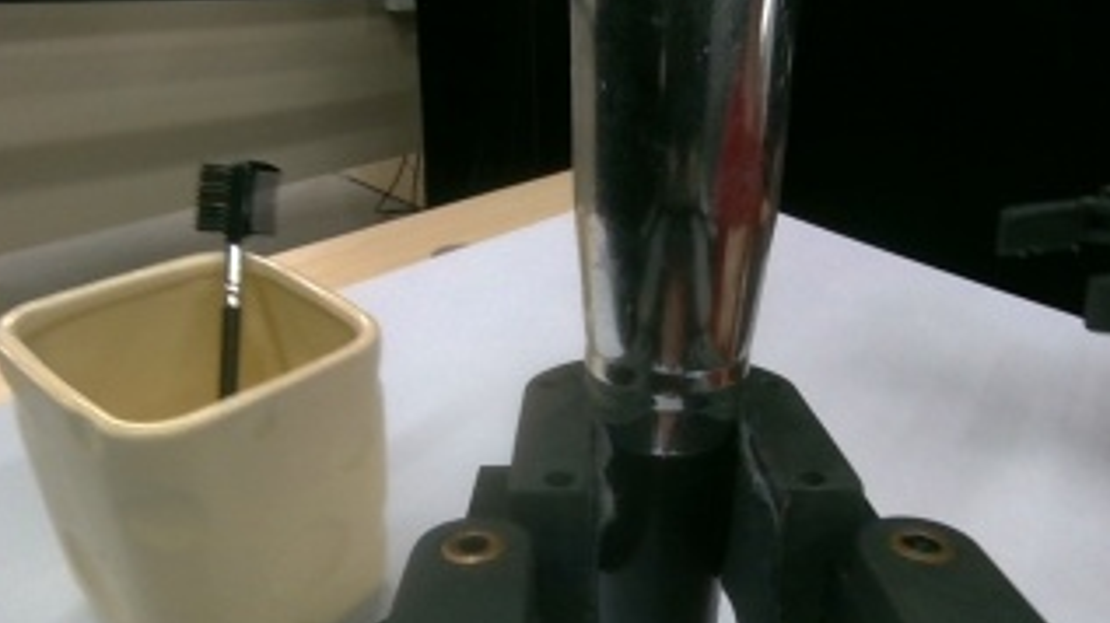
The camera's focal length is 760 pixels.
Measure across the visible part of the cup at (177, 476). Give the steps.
True span ≈ 9.6 cm
Opposite edges: (51, 514), (383, 415)
Span in the image = √((383 - 51)² + (514 - 415)²) = 346 px
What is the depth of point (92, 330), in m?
0.223
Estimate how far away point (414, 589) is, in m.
0.064
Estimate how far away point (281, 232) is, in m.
1.769
